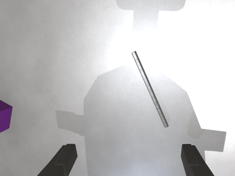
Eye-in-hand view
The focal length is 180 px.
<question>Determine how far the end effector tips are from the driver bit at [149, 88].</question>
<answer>4.8 centimeters.</answer>
